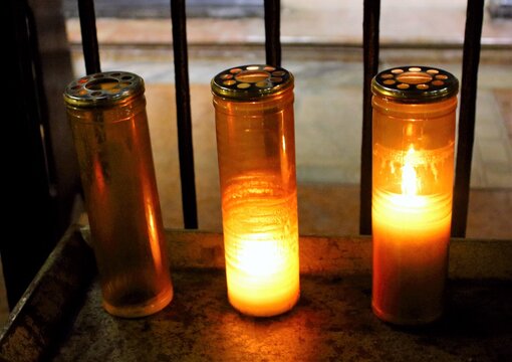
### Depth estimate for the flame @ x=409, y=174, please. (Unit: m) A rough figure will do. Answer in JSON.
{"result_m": 0.91}

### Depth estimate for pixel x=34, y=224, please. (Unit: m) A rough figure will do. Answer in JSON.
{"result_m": 1.13}

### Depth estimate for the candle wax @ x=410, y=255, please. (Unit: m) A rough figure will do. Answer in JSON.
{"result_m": 0.94}

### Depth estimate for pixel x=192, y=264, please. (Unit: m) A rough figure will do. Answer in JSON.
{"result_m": 1.06}

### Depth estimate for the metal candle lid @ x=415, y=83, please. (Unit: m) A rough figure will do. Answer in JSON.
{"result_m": 0.89}

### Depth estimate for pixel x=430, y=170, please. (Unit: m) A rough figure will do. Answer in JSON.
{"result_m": 0.91}

